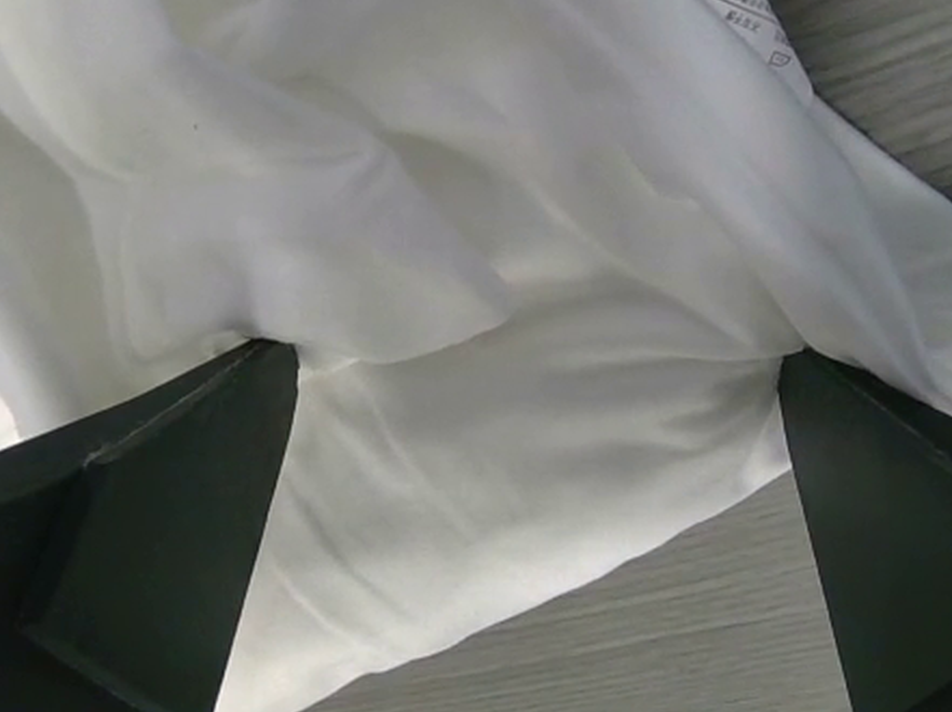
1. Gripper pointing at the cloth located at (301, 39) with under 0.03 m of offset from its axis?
No.
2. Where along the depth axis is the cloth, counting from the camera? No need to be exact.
0.13 m.
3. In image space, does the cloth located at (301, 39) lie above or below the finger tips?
Above.
